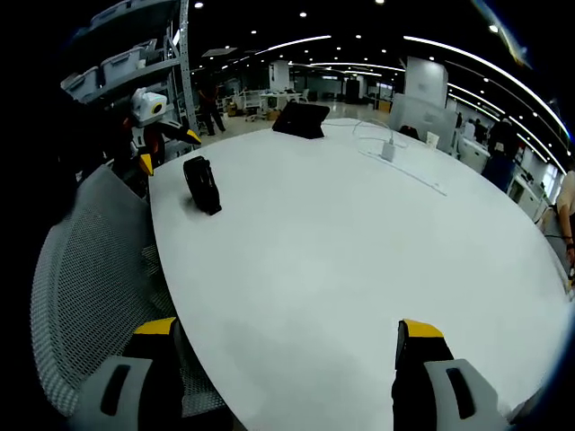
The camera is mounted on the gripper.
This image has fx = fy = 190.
I need to know if pixel <244, 176> is closer than 81 centimeters to the camera.
[a] Yes
[b] No
Answer: [a] Yes
I need to know if pixel <216, 301> is closer than 10 centimeters to the camera.
[a] Yes
[b] No
Answer: [b] No
I need to know if pixel <305, 65> is closer than 800 centimeters to the camera.
[a] Yes
[b] No
Answer: [a] Yes
I need to know if pixel <296, 156> is closer than 90 centimeters to the camera.
[a] Yes
[b] No
Answer: [a] Yes
